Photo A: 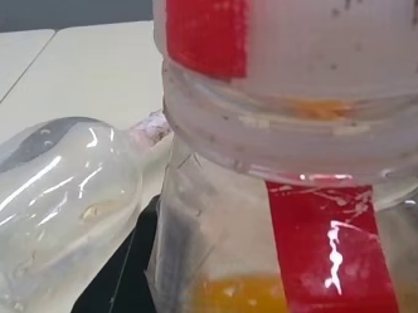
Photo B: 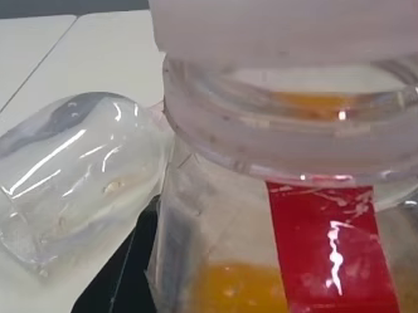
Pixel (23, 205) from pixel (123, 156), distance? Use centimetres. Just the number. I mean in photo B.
5.5
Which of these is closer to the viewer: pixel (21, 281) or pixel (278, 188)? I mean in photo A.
pixel (278, 188)
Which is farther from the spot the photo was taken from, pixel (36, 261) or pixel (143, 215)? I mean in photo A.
pixel (36, 261)
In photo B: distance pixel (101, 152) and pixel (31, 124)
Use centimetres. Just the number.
3.5
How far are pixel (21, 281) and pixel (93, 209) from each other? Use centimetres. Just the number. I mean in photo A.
4.5
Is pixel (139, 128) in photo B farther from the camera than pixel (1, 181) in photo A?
Yes
